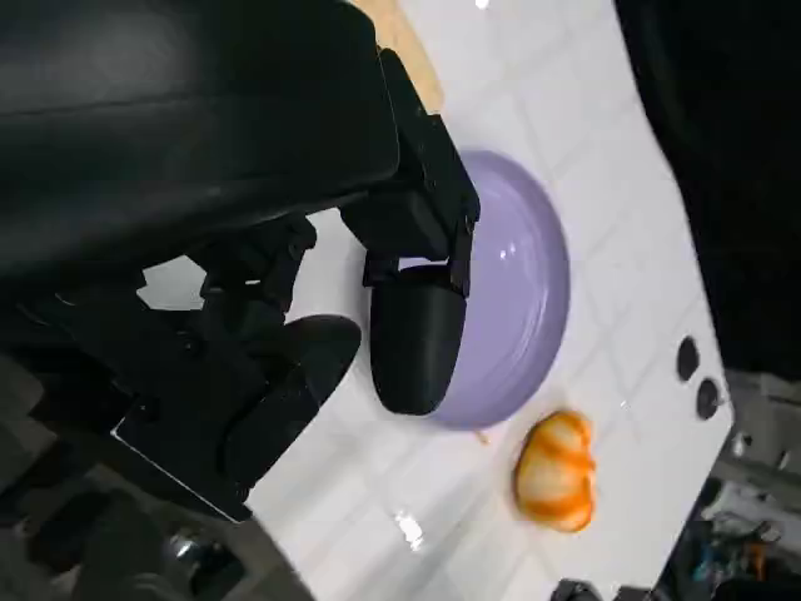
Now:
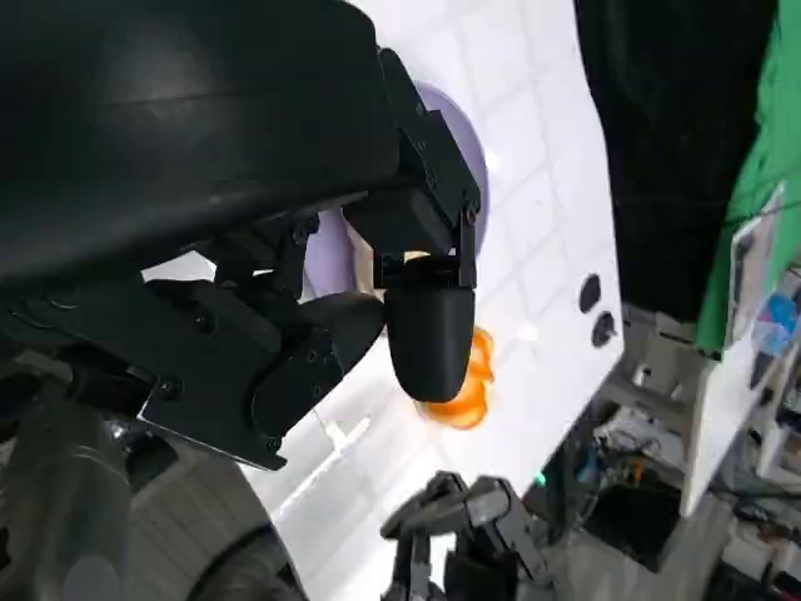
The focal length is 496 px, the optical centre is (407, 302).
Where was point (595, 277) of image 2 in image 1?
[689, 340]
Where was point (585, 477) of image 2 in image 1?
[700, 575]
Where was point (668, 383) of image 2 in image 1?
[775, 454]
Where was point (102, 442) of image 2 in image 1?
[165, 566]
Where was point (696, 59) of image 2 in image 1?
[762, 101]
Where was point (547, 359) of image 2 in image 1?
[650, 440]
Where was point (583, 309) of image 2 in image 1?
[682, 379]
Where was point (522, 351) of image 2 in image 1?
[622, 432]
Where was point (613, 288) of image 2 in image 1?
[713, 352]
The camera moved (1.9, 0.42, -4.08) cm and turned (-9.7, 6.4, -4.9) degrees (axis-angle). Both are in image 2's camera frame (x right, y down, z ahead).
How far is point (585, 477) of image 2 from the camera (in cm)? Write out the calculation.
Match in image 1: (700, 575)
Lens distortion: small
Corrected for the turn = (700, 575) rotated by (9.7, -6.4, 4.9) degrees = (594, 482)
Shift in x = 594 − 585 = 9 px, too small to triangulate
Estimated depth ≈ 136.8 cm
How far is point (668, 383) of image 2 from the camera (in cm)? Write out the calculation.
Match in image 1: (775, 454)
Lens distortion: small
Corrected for the turn = (775, 454) rotated by (9.7, -6.4, 4.9) degrees = (674, 384)
Shift in x = 674 − 668 = 6 px, too small to triangulate
Estimated depth ≈ 279.0 cm
